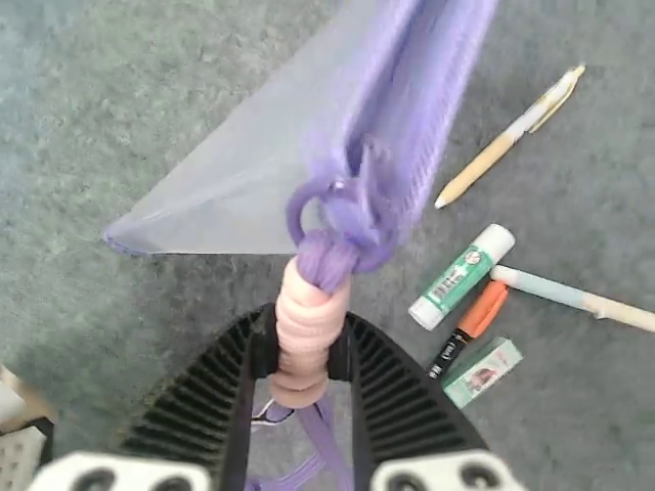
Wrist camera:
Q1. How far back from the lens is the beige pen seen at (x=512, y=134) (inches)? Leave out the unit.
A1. 12.5

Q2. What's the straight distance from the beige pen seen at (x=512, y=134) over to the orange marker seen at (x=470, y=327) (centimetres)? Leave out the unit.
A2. 13.5

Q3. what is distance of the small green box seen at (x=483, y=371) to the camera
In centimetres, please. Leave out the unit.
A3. 29.5

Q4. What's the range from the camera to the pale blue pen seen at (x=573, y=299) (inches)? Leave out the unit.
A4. 12.2

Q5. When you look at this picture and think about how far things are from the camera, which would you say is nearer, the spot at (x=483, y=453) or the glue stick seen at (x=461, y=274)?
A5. spot at (x=483, y=453)

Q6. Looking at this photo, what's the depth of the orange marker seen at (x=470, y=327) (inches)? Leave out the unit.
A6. 11.8

